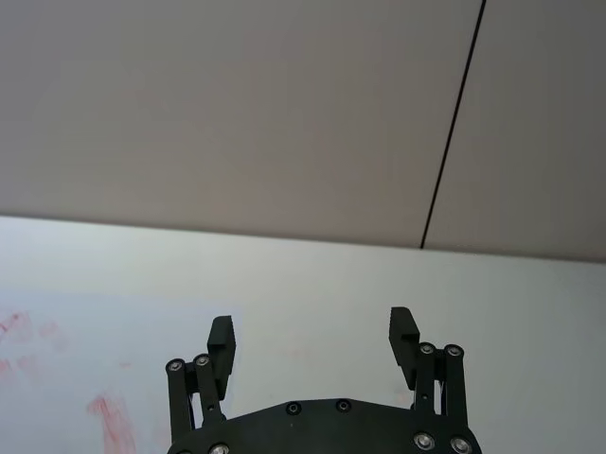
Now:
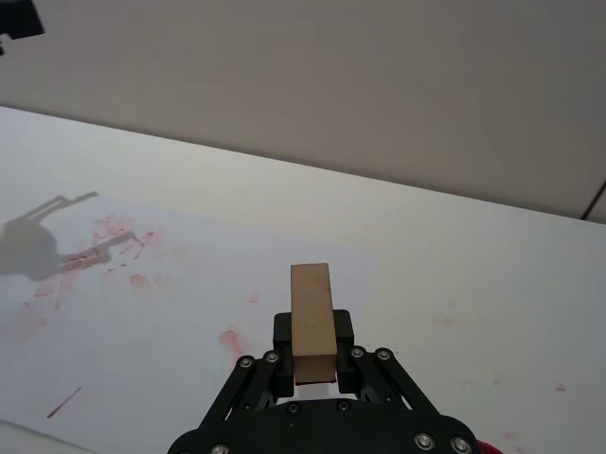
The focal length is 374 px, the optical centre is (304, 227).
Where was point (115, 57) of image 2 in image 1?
out of view
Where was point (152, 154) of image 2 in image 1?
[20, 238]
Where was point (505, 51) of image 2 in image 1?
[329, 123]
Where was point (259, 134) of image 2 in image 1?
[134, 208]
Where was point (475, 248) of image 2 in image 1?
[331, 284]
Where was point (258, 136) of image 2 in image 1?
[134, 209]
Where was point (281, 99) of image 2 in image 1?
[151, 175]
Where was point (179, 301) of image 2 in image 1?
[44, 379]
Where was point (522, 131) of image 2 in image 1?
[358, 183]
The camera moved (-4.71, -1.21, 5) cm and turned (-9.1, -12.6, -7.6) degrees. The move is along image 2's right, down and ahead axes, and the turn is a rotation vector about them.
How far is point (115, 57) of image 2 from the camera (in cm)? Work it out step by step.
Match in image 1: out of view, so can't triangulate
Depth ~ 44.7 cm
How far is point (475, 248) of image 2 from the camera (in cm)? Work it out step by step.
Match in image 1: (331, 284)
Lens distortion: small
Without the rotation = (331, 284) rotated by (9.1, 12.6, 7.6) degrees = (411, 234)
Disparity in x = 411 - 475 = -64 px
Pixels from centre = 411 - 304 = 107 px
Depth = (focal length * move right - pixels from centre * move ahead) / disparity = (374 * (-4.71) - 107 * 5) / (-64) = (-1761.54 - 535) / (-64) = -2296.54 / (-64) = 35.9 cm
